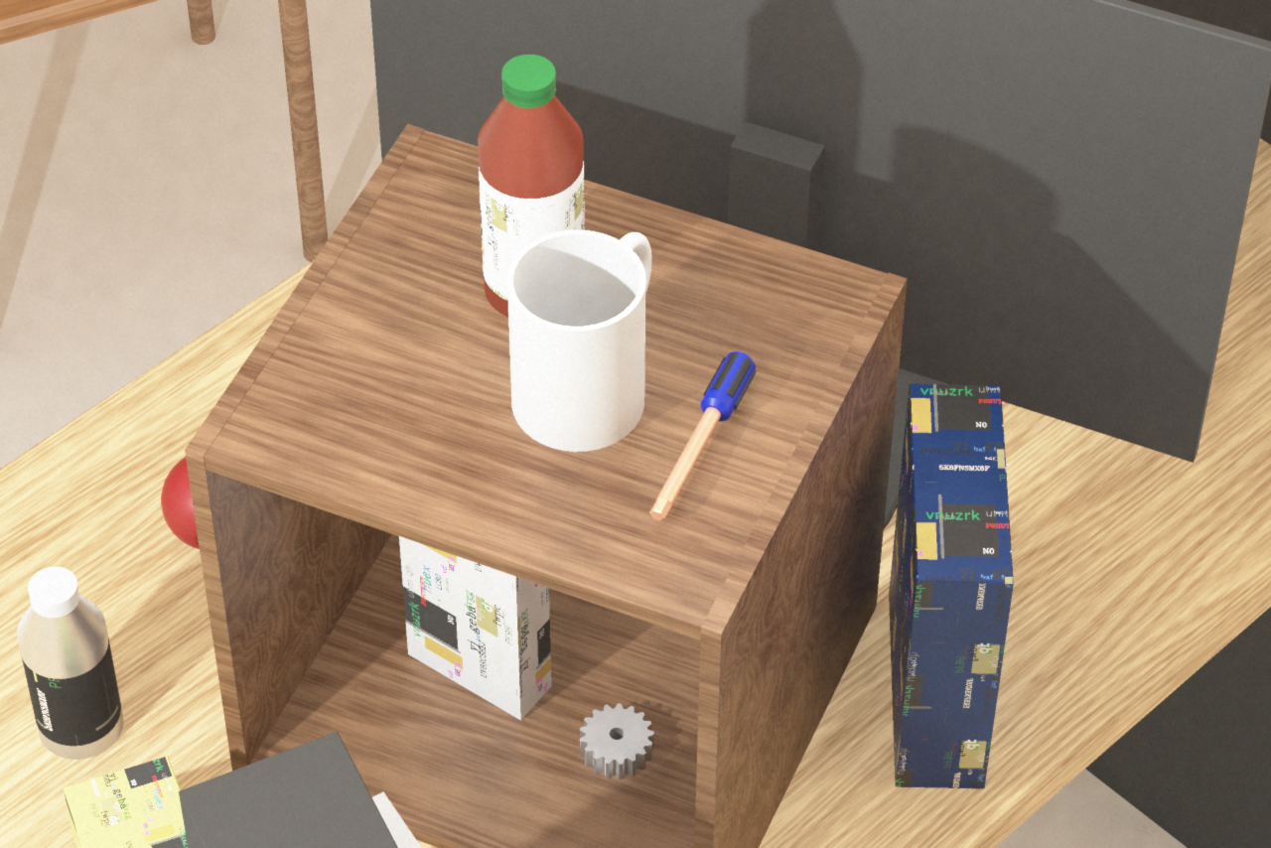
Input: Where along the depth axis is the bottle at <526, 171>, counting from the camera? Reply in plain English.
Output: Estimated at 1.92m.
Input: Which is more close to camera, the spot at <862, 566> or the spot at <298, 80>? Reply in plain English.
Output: The spot at <862, 566> is closer.
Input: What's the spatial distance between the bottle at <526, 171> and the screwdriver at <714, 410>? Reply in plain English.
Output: My estimate is 0.17m.
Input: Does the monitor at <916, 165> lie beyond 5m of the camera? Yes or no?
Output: no
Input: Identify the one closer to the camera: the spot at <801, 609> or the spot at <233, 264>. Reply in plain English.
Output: Looks like the spot at <801, 609>.
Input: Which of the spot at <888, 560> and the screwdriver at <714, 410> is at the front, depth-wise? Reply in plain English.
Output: It's the screwdriver at <714, 410>.
